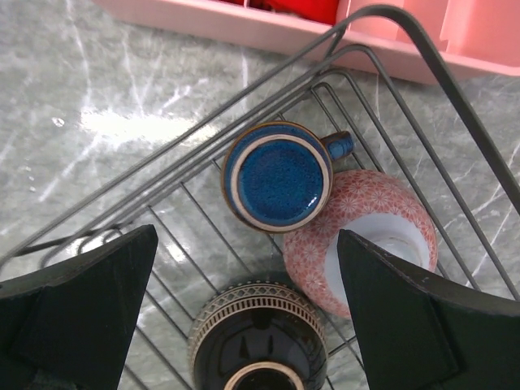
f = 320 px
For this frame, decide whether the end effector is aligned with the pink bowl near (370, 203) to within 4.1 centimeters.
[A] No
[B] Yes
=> A
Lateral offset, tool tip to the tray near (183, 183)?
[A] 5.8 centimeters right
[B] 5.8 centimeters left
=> B
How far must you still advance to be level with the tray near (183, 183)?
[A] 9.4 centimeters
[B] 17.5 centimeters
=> A
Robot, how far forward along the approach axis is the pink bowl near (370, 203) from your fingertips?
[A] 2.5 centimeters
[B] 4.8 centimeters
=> B
